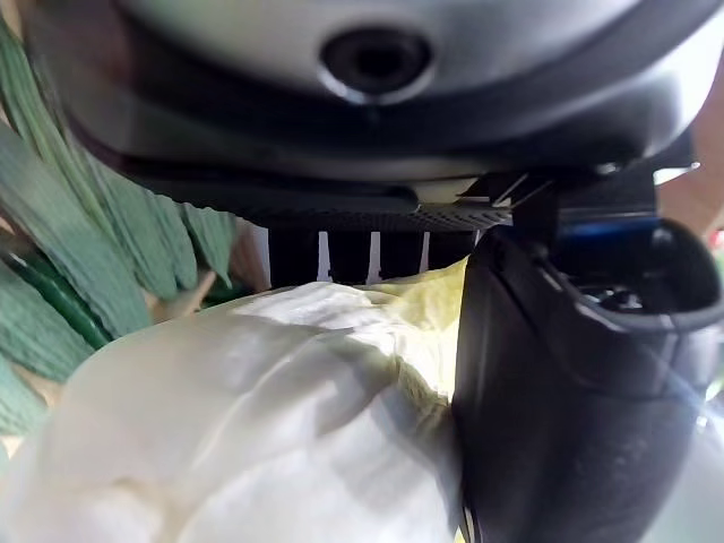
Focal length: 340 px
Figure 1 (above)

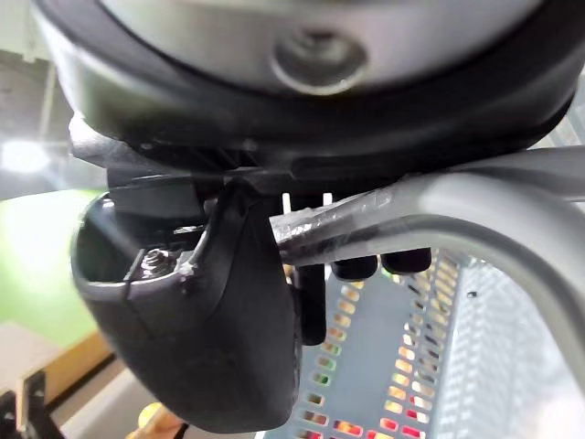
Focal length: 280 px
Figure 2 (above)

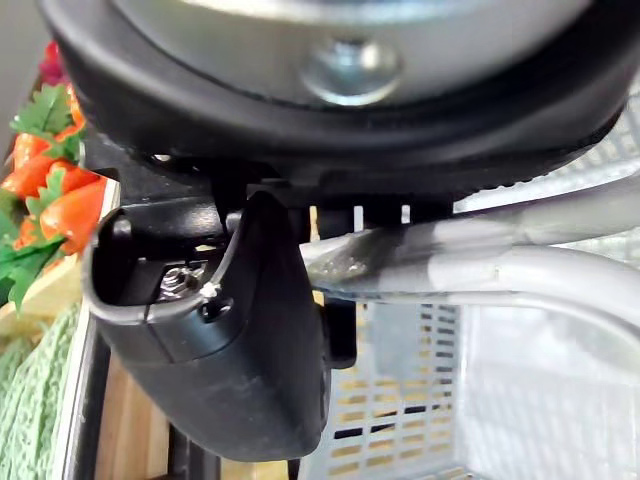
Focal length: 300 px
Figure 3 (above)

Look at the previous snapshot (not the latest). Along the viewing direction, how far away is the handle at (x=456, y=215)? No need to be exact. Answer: 6 centimetres.
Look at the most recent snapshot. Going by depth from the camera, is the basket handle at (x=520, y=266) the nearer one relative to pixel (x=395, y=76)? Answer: No.
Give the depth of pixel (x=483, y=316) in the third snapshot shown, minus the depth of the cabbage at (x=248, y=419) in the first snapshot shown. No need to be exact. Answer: 20 centimetres.
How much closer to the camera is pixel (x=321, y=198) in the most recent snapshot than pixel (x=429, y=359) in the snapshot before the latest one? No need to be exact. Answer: 21 centimetres.
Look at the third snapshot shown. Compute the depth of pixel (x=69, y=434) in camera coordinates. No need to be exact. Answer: 18 centimetres.
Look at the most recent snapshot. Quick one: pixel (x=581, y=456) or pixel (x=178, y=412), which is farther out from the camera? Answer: Pixel (x=581, y=456).
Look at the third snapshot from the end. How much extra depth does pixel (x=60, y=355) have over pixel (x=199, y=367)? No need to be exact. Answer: 22 centimetres.
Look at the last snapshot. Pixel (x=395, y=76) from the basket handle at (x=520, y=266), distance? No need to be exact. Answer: 5 centimetres.
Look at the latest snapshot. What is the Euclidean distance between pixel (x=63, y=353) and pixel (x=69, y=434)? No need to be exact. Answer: 10 centimetres.
